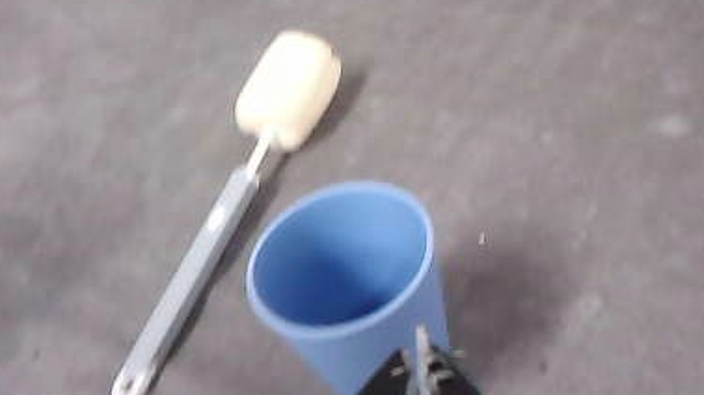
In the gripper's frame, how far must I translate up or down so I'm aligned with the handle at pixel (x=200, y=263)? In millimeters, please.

down: 143 millimeters

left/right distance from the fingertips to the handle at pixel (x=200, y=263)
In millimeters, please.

left: 132 millimeters

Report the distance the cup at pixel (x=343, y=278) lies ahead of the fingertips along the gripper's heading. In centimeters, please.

25.6 centimeters

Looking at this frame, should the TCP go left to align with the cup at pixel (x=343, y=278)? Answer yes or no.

yes

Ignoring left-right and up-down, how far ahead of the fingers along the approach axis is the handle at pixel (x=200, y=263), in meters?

0.349 meters

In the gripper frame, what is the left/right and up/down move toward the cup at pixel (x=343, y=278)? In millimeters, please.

left: 36 millimeters; down: 108 millimeters

